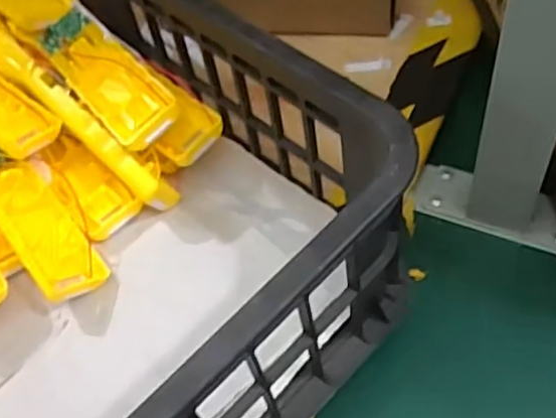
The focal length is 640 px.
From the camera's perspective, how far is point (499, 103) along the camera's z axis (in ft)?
1.083

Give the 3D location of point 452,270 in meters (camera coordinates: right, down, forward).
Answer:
(0.112, 0.039, 0.401)

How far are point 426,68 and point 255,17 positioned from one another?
14.5cm

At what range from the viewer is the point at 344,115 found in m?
0.309

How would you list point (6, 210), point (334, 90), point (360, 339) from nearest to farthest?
1. point (334, 90)
2. point (360, 339)
3. point (6, 210)

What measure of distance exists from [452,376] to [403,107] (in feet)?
0.663

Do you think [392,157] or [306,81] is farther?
[306,81]

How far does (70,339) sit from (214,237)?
107mm

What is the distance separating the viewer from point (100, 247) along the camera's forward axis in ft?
1.380

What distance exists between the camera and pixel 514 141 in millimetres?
346

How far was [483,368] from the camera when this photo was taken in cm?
36.2

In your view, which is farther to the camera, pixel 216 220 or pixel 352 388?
pixel 216 220

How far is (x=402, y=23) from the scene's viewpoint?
0.525m

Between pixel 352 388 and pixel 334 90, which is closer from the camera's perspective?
pixel 334 90

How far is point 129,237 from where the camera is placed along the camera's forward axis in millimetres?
428

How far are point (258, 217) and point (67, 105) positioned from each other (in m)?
0.145

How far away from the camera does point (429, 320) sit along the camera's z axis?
0.382m

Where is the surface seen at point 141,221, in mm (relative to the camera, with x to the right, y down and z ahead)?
(-91, 8, 433)

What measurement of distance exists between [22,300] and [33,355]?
40mm

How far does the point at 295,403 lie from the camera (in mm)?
345

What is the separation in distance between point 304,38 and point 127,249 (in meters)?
0.230

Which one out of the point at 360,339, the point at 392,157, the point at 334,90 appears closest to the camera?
the point at 392,157

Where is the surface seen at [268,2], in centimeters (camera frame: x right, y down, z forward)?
(-0.7, -16.7, 51.6)
